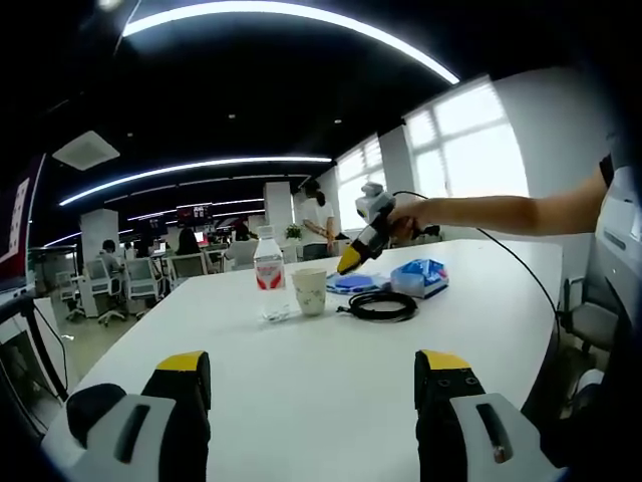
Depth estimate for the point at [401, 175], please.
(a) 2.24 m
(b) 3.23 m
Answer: b
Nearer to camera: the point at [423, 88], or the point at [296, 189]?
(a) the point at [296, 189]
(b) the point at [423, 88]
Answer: b
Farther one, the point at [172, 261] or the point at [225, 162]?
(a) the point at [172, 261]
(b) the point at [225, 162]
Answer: b
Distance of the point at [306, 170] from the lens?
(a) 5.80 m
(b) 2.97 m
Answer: a
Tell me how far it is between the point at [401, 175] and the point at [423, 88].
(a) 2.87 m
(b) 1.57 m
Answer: b
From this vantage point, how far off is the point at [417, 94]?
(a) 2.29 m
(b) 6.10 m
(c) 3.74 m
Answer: a
